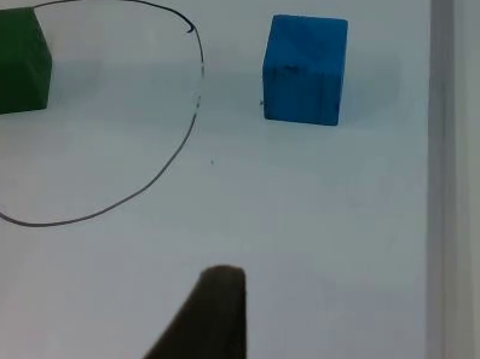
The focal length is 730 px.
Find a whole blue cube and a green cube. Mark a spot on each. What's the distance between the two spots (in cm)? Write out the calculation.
Whole blue cube: at (304, 68), depth: about 44.1 cm
Green cube: at (0, 61), depth: about 45.6 cm
Offset across the image: about 18.6 cm
Depth offset = 45.6 - 44.1 = 1.5 cm
Distance = sqrt(offset across the image^2 + depth offset^2) = sqrt(18.6^2 + 1.5^2) = 18.7 cm
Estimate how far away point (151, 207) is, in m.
0.440
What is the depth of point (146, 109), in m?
0.492
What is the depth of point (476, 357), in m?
0.377
